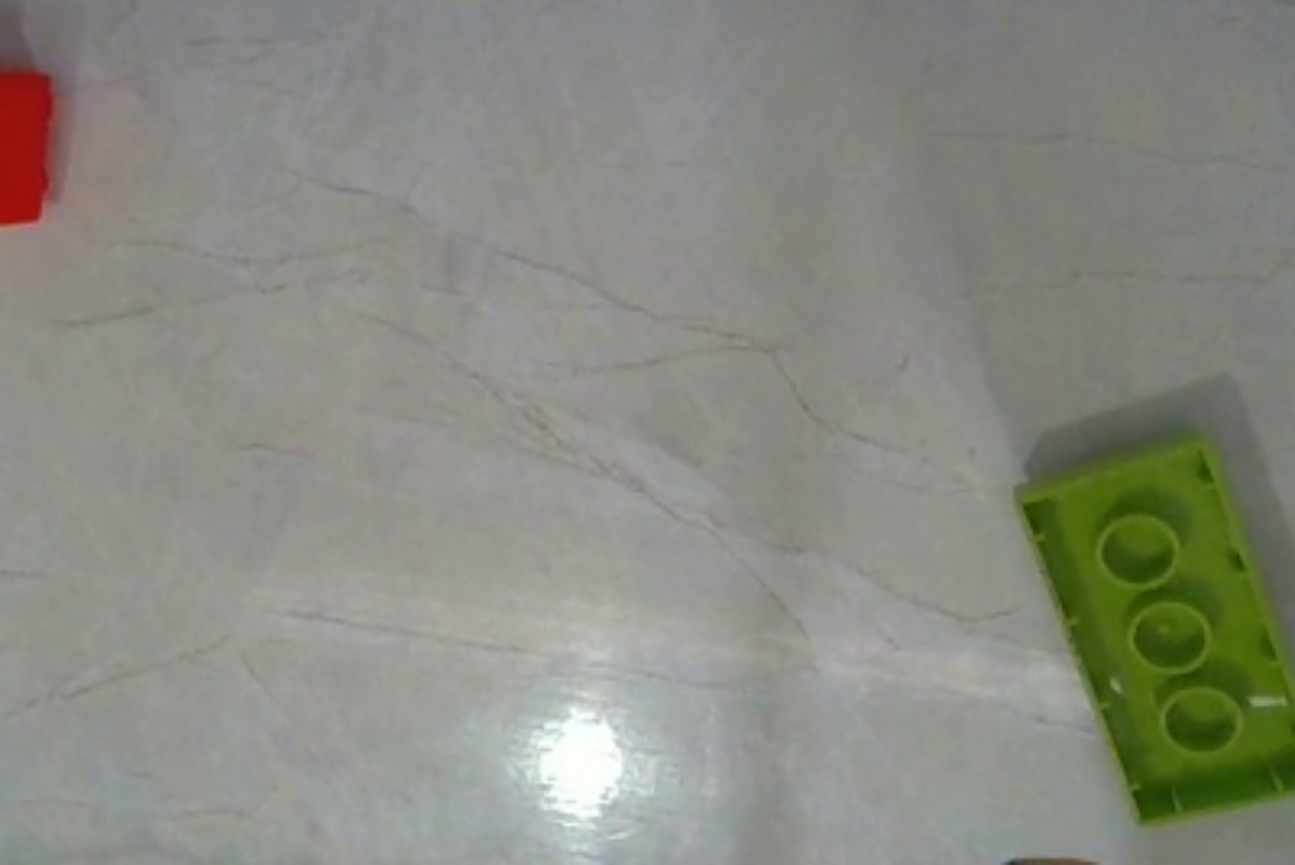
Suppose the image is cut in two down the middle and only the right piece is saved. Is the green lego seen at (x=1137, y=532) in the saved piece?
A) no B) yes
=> B
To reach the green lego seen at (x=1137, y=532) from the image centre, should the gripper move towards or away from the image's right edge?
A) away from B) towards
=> B
